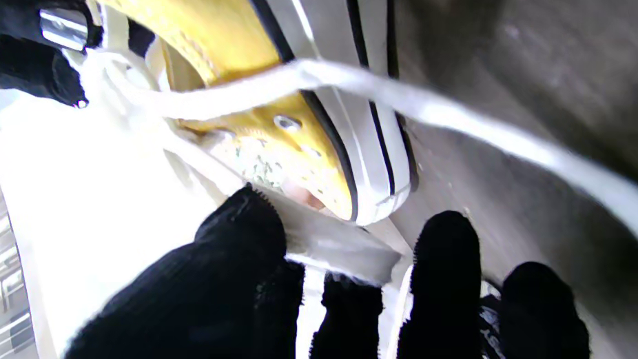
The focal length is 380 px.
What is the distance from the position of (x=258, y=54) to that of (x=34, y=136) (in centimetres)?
79.3

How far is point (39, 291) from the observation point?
1.989ft

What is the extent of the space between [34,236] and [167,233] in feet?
0.841

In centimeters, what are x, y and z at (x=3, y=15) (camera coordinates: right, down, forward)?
(-12.1, -6.2, 15.3)

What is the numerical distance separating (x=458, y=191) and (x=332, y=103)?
6.2cm

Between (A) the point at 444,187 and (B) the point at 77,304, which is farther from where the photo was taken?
(B) the point at 77,304

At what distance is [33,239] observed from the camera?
2.098 feet

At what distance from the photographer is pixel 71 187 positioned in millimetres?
652

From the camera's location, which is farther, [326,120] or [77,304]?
[77,304]

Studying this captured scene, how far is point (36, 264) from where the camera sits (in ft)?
2.047

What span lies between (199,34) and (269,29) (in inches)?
0.59

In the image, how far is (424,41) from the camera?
95mm

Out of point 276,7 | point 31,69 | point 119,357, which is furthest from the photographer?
point 31,69

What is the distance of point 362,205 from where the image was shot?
0.602 ft

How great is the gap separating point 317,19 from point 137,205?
604 millimetres

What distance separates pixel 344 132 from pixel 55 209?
2.272 ft

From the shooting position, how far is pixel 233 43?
87mm

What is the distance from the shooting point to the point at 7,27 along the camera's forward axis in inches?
6.09

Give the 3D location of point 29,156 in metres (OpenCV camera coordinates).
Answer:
(-0.521, -0.039, 0.692)

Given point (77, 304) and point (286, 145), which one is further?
point (77, 304)

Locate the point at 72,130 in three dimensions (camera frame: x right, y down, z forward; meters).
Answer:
(-0.435, -0.084, 0.684)

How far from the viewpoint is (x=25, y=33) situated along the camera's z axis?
156mm

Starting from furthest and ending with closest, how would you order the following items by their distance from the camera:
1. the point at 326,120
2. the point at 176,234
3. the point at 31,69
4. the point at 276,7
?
the point at 176,234, the point at 31,69, the point at 326,120, the point at 276,7
